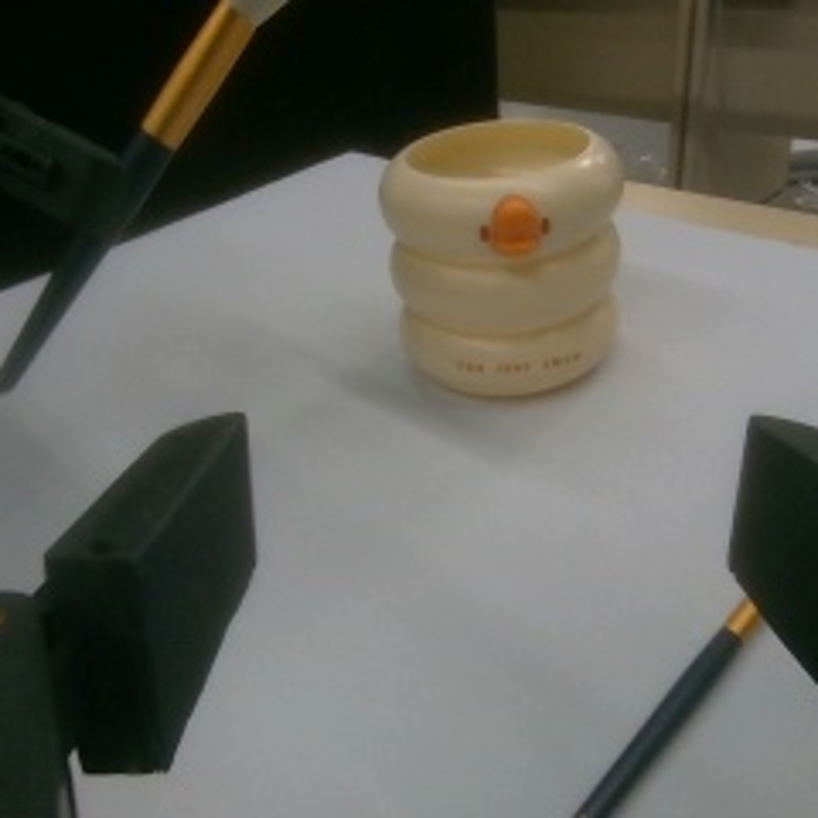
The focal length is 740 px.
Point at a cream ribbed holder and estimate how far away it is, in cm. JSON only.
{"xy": [502, 185], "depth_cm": 27.6}
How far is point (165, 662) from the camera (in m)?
0.07
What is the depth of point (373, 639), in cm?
23.6
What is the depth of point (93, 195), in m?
0.23
